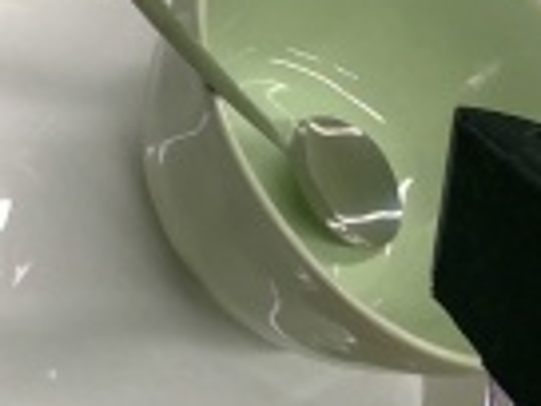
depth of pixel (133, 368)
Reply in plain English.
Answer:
Close to 19.9 cm.
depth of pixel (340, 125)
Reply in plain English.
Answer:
Close to 24.1 cm.
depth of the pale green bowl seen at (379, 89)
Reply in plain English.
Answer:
Close to 24.9 cm.
